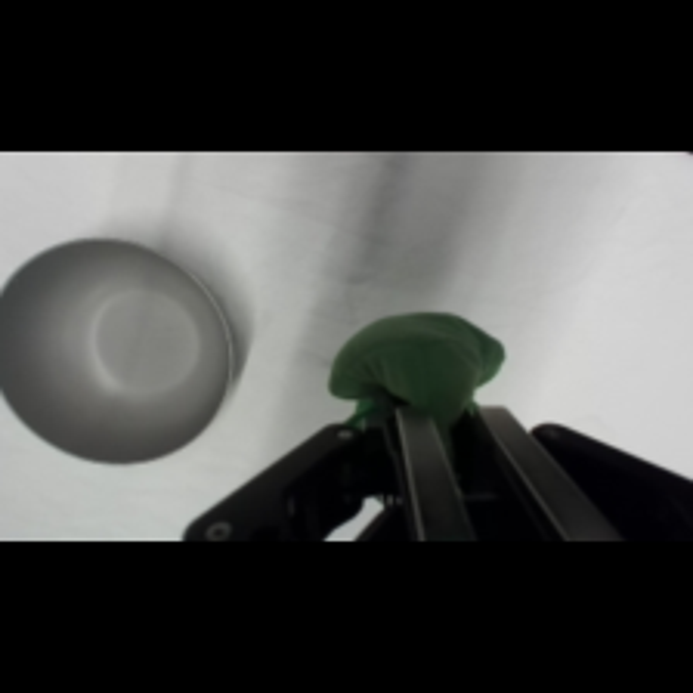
**If I'm looking through this camera, how far away is the bowl at column 116, row 372?**
0.346 meters

**In this photo, does pixel column 119, row 375 lie less than 0.7 meters from the point the shot was taken from? Reply YES or NO.**
YES

**Between pixel column 648, row 360 and pixel column 171, row 351, which is further from where the shot was taken?**
pixel column 648, row 360

**How far is pixel column 106, row 422 from me, looking through this camera?**
0.335 meters

**Can you tell how far pixel column 146, row 477 is from the camera?**
0.370 meters

